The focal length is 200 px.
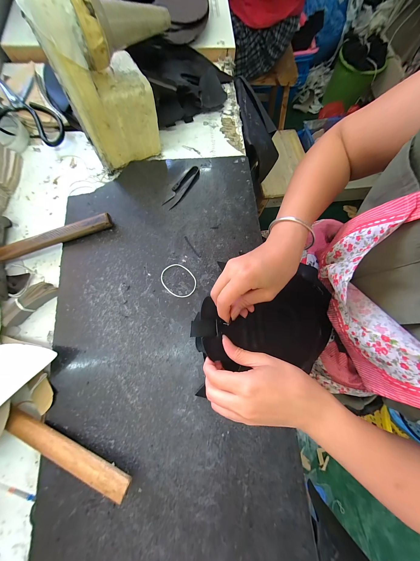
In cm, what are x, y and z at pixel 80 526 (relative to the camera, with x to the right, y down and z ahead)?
(-15.9, 30.0, 24.2)

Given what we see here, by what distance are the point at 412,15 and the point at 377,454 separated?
1.977 m

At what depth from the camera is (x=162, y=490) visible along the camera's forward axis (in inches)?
10.00

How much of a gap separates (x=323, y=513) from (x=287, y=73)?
136.0 centimetres

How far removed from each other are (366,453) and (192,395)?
19.9cm

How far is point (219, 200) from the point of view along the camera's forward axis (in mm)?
370

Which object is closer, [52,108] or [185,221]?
[185,221]

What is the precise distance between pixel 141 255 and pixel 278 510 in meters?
0.403

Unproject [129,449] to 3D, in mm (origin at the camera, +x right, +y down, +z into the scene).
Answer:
(-108, 226, 265)

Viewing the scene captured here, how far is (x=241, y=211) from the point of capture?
0.367 meters

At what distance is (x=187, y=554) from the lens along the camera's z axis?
23.8cm

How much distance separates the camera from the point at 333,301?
26.3 centimetres

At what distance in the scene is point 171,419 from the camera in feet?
0.905

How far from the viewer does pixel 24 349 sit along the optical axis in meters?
0.276

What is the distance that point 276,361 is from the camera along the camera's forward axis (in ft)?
0.727

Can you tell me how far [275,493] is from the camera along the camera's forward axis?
25.7 centimetres

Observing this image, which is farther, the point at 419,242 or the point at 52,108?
the point at 52,108

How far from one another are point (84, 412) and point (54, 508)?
10.5 cm

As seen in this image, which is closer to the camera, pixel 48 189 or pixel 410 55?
pixel 48 189

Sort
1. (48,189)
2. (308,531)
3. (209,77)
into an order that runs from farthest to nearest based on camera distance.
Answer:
(209,77)
(48,189)
(308,531)

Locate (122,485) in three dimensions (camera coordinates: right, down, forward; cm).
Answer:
(-10.1, 23.7, 22.9)

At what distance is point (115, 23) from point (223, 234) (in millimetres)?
307

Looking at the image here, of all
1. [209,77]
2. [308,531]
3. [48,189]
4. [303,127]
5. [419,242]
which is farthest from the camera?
[303,127]
